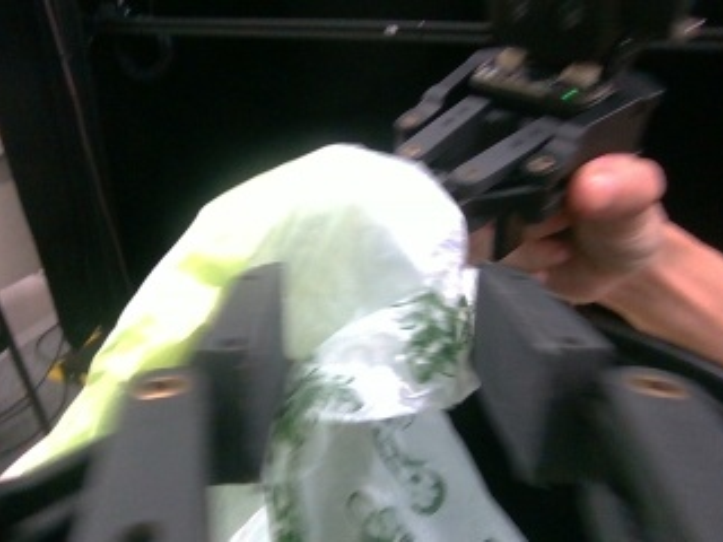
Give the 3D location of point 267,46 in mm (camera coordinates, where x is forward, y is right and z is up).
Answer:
(1154, -226, 539)

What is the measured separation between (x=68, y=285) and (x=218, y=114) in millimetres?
664

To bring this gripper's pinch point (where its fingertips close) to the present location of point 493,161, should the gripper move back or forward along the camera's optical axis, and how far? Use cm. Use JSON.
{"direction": "forward", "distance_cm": 4.3}

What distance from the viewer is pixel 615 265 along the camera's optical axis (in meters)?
0.233

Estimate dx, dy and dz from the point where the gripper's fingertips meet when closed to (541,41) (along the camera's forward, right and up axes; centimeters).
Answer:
(5.7, 5.7, 8.5)

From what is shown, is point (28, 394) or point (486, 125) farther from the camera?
point (28, 394)

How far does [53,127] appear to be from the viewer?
3.914 feet

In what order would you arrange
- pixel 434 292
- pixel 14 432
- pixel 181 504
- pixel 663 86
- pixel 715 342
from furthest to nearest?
pixel 14 432
pixel 663 86
pixel 715 342
pixel 434 292
pixel 181 504

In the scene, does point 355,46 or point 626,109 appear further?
point 355,46

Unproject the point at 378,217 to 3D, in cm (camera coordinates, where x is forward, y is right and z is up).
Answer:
(10.3, 0.3, 1.1)

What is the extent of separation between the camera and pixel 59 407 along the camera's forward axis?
1.369 m

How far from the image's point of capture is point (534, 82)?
6.90 inches

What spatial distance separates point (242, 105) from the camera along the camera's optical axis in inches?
48.77

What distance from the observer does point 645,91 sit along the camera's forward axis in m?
0.170

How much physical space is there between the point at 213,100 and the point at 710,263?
1.232 m

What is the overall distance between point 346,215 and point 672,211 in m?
1.217

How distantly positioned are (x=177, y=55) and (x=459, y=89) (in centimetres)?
126.9

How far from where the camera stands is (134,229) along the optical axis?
148.3cm

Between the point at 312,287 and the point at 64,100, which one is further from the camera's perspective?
the point at 64,100

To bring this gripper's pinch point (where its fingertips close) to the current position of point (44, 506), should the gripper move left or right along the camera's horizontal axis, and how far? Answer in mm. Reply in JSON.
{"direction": "left", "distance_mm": 45}

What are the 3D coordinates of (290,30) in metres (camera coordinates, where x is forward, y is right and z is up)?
(1.102, -0.164, 0.550)

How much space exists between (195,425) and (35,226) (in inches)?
56.63

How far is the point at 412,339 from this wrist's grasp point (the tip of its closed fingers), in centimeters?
1.9

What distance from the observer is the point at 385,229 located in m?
0.101

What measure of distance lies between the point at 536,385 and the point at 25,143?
1403mm

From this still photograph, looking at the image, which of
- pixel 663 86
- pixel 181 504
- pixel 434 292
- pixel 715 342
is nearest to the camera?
pixel 181 504

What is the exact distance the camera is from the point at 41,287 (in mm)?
1657
